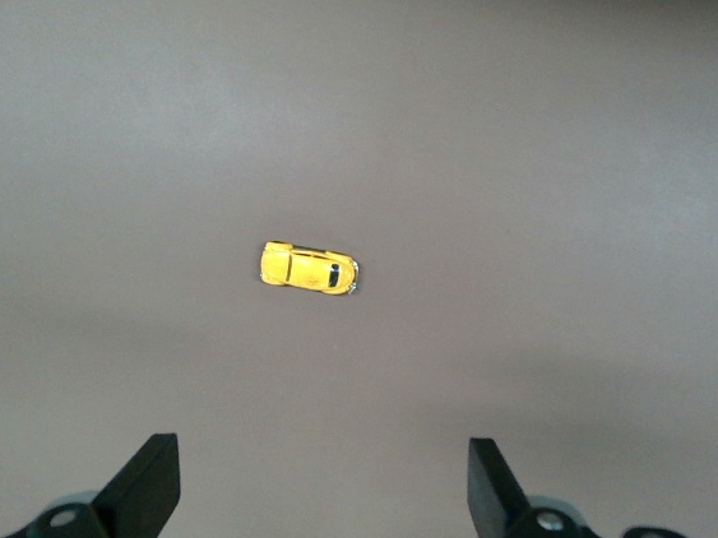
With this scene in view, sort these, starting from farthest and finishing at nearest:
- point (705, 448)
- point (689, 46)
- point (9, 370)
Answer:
point (9, 370) → point (705, 448) → point (689, 46)

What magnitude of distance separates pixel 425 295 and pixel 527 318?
0.119m

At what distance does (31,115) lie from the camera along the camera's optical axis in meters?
0.575

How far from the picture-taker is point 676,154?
532 mm

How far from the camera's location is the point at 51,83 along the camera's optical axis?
569 millimetres

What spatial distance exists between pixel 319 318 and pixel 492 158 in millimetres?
267

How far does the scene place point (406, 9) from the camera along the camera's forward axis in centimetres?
53.4

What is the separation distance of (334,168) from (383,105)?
88 mm

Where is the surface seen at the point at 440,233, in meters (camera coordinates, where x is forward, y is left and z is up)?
(0.558, -0.092, 0.040)

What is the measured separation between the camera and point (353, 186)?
0.559 metres

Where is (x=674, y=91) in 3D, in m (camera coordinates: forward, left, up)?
(0.525, -0.339, 0.192)

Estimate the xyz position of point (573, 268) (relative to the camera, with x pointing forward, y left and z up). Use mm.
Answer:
(552, -241, 1)

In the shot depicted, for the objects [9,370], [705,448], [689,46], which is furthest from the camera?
[9,370]

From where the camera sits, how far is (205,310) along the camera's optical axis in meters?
0.587

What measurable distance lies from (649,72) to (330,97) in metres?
0.346

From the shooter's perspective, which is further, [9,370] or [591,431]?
[9,370]

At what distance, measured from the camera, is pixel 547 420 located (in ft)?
1.875

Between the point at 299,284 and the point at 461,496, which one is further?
the point at 461,496

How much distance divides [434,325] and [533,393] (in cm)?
14.0

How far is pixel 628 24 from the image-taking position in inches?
20.51

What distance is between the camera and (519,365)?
1.861ft

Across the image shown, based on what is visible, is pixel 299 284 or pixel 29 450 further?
pixel 29 450

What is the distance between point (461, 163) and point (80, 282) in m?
0.471
